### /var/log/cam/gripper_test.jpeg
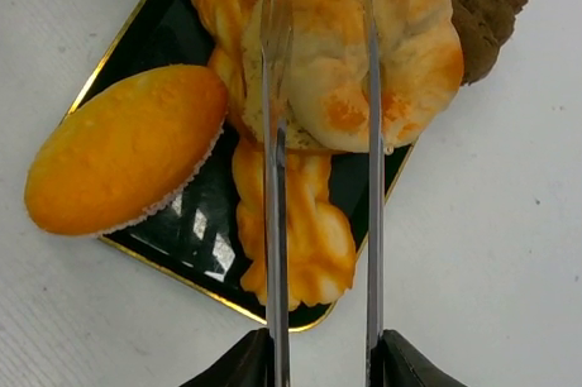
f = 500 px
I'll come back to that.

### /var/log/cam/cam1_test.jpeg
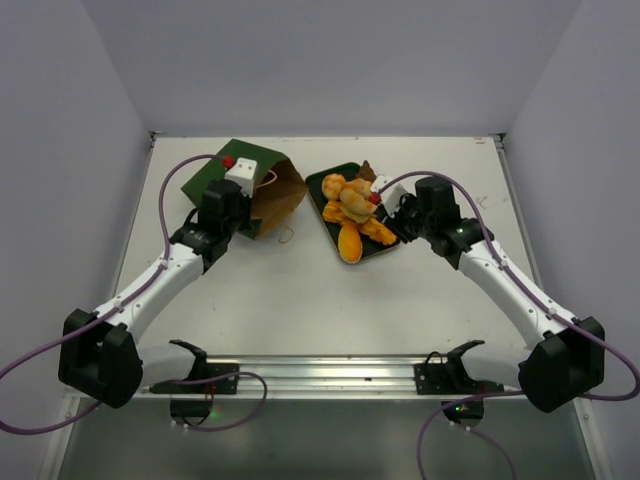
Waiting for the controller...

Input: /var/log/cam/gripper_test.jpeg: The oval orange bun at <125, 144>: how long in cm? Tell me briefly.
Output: 11.3 centimeters end to end.
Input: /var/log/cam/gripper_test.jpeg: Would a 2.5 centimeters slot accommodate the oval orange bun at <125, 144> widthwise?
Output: No.
